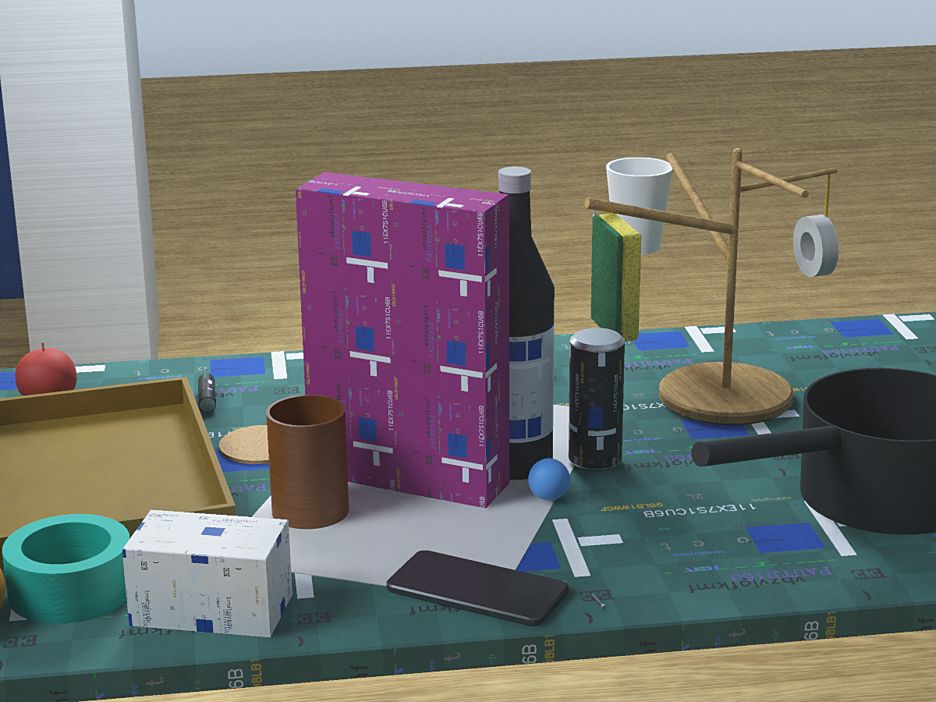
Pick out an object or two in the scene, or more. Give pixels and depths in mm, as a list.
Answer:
- cup [643,192]: 1990 mm
- mug [308,461]: 1650 mm

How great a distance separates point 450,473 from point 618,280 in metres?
0.25

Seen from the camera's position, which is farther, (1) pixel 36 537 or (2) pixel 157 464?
(2) pixel 157 464

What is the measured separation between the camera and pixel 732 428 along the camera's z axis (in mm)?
1875

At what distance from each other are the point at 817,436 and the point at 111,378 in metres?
0.81

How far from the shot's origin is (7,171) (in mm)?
4031

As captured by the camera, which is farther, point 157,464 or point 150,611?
point 157,464

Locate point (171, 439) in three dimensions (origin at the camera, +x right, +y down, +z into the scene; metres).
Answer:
(-0.302, 0.090, 1.853)

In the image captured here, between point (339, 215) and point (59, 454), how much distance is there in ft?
1.33

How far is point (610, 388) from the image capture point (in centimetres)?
174.7

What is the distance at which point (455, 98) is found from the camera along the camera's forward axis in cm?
579.4

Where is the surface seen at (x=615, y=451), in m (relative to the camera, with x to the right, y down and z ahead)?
(0.144, 0.098, 1.778)

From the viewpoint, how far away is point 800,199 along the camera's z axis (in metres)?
4.78

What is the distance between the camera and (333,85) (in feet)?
19.59

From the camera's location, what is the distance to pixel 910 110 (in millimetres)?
5609

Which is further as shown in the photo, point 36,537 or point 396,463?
point 396,463

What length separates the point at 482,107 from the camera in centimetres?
569.2

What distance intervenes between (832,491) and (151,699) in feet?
4.23
